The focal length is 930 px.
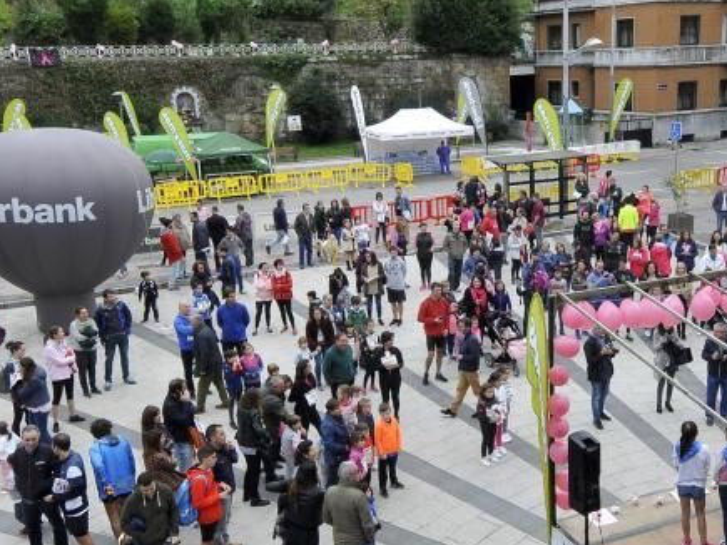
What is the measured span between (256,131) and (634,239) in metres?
30.0

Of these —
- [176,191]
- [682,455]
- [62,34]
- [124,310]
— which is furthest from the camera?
[62,34]

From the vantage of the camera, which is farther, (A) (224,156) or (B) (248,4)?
(B) (248,4)

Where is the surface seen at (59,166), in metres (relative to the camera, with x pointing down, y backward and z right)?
(-1.64, -15.02, -4.70)

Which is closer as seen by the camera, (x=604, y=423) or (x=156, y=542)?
(x=156, y=542)

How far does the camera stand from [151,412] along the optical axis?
395 inches

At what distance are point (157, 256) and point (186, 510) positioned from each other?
15120 mm

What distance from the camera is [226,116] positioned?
46.9m

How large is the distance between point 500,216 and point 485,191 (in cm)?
413

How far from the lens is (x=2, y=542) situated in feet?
35.6

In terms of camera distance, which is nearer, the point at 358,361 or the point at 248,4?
the point at 358,361

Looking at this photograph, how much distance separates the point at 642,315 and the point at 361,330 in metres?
5.94

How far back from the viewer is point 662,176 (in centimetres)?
3491

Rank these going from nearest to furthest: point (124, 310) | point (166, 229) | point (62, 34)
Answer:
point (124, 310) < point (166, 229) < point (62, 34)

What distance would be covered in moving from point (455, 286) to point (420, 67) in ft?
105

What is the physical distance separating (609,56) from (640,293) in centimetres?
3915

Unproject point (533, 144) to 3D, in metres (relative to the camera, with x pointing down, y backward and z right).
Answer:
(-6.09, -43.83, 8.20)

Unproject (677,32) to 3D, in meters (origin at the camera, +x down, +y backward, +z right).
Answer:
(-11.46, -43.44, 15.06)

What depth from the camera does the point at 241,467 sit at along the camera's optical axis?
1239cm

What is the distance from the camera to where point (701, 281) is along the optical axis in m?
10.1

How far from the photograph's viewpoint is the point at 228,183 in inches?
1311

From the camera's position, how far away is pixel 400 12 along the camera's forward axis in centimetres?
5357

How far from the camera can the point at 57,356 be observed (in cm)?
1366
